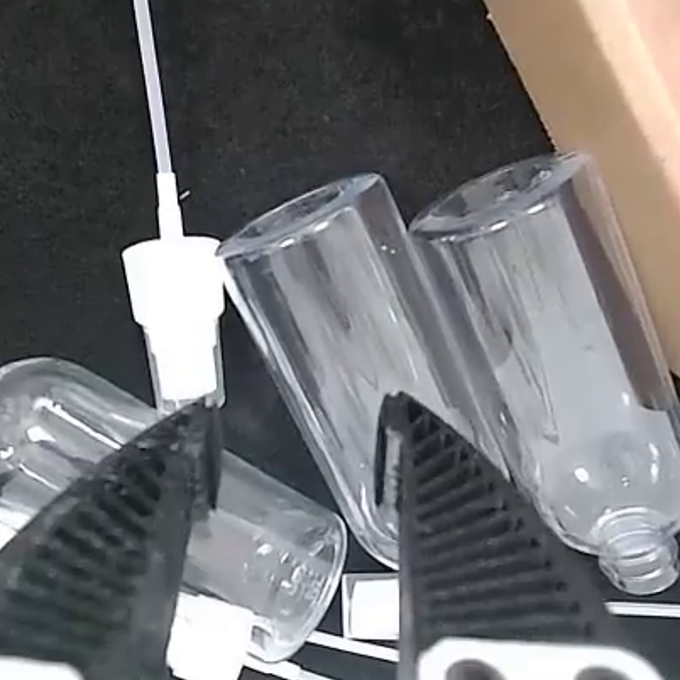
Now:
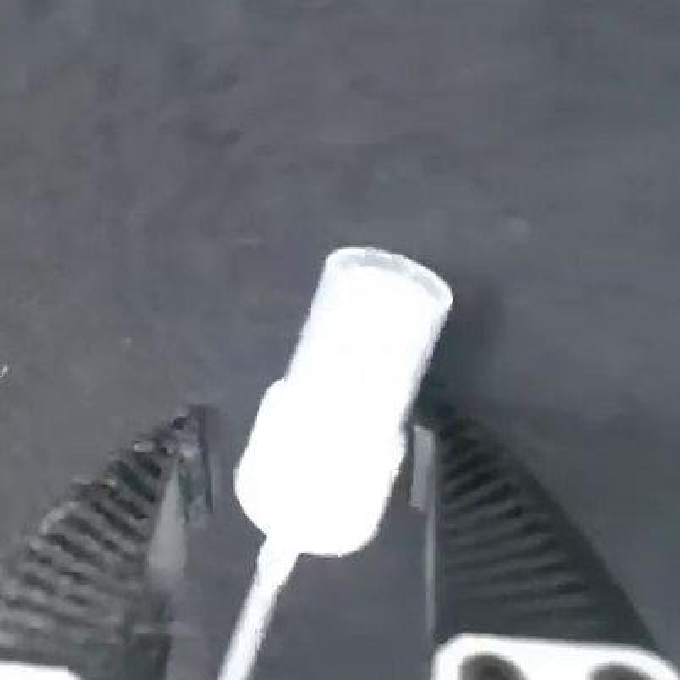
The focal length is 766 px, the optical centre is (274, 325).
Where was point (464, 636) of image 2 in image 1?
on the gripper
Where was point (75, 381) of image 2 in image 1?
out of view
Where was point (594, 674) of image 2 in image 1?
on the gripper
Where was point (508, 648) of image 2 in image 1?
on the gripper
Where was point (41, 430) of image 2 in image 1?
out of view
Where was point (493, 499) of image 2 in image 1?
on the gripper
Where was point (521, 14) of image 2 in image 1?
out of view
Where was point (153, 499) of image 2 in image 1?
on the gripper
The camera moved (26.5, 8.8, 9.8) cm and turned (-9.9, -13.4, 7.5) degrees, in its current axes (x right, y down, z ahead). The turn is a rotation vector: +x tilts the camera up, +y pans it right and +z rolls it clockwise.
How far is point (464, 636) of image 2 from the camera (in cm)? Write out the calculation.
Same point in image 1: it moves with the camera, so can't triangulate
Depth ≈ 8.2 cm
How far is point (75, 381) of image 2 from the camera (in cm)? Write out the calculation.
Same point in image 1: out of view, so can't triangulate
Depth ≈ 13.4 cm
